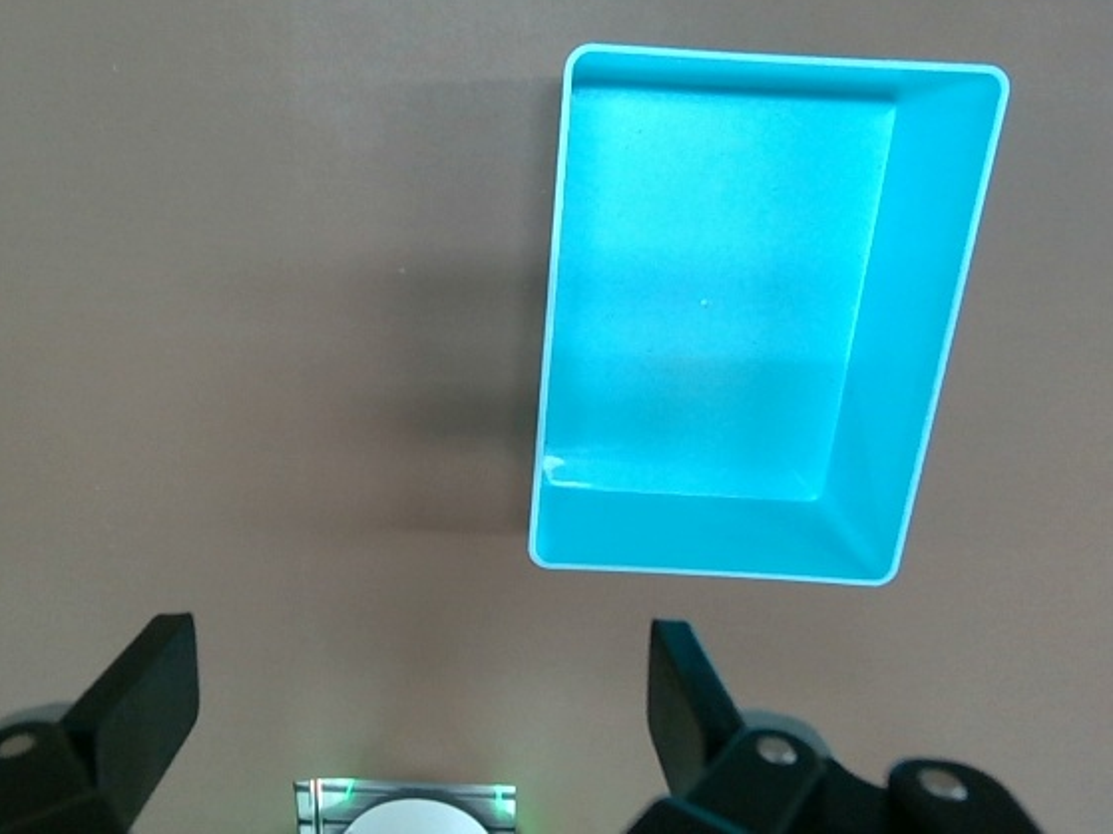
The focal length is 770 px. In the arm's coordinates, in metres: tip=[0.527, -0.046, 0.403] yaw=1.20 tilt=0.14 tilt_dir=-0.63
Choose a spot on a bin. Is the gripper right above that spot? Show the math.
Bin: at (926, 337)
Going straight down, the gripper lands at: (480, 301)
Error right in the image ≈ 0.274 m
Error up in the image ≈ -0.010 m
Image right, in the arm's axes = (cos(yaw), sin(yaw)) = (cos(1.20), sin(1.20)) = (0.362, 0.932)
Image up, in the arm's axes = (-sin(yaw), cos(yaw)) = (-0.932, 0.362)
Move = error right × image right + error up × image up = 0.274 × (0.362, 0.932) + (-0.010) × (-0.932, 0.362) = (0.109, 0.252) m
Target = tip + move = (0.527, -0.046) + (0.109, 0.252) = (0.636, 0.206) m
Length of the move = √(0.109² + 0.252²) = 0.275 m
Lined up (within 0.02 m)? 0.275 ≥ 0.02, so no
